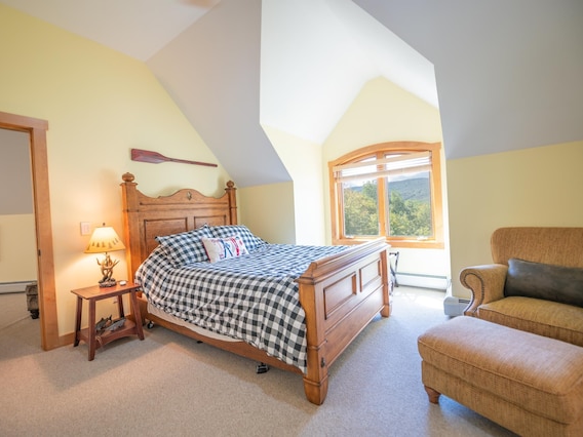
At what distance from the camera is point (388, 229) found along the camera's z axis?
4.23 m

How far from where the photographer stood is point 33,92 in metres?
2.33

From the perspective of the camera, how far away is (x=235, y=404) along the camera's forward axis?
5.45 feet

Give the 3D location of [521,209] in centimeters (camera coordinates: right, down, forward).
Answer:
(211, -8, 259)

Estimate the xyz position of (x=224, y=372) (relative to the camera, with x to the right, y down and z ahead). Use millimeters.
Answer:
(-514, 1165, 1994)

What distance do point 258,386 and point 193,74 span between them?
3216 millimetres

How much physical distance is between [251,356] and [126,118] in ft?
9.45

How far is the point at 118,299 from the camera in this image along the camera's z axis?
9.04ft

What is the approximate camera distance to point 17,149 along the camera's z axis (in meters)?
3.80

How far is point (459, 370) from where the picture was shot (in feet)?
4.80

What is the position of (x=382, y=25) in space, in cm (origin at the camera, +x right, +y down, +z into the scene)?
(72, -156, 221)

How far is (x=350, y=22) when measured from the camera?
263 cm

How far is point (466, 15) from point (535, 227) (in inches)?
72.8

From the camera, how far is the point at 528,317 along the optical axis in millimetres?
1822

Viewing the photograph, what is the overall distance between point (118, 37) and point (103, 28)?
159 mm

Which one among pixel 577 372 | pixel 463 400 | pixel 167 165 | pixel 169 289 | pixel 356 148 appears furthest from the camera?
pixel 356 148

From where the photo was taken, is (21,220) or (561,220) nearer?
(561,220)

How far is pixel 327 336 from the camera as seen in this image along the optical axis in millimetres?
1778

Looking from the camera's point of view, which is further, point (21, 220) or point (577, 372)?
point (21, 220)

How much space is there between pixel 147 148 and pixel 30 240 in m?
3.40

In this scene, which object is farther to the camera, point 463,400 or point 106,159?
point 106,159

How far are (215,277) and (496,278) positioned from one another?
7.32ft

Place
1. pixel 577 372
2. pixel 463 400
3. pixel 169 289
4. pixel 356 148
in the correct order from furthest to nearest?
pixel 356 148 > pixel 169 289 > pixel 463 400 > pixel 577 372
